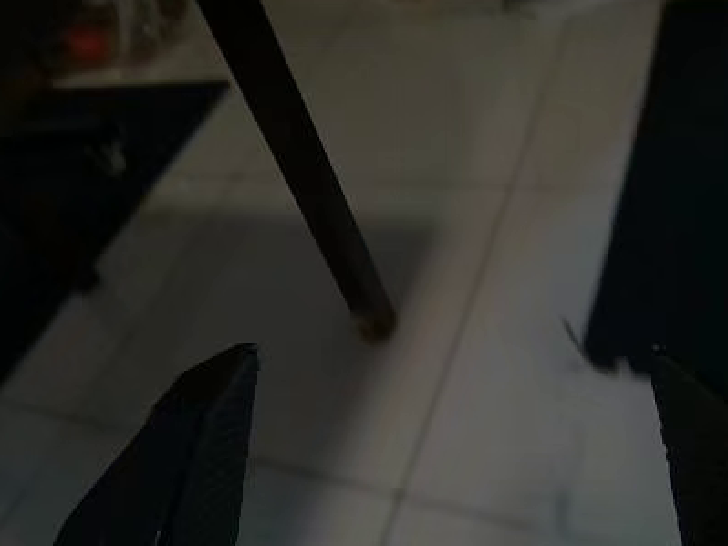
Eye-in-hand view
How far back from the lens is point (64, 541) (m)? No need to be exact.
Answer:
About 0.07 meters.
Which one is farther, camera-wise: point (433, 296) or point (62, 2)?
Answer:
Farther: point (433, 296)
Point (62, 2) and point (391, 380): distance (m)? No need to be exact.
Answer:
roughly 0.58 meters
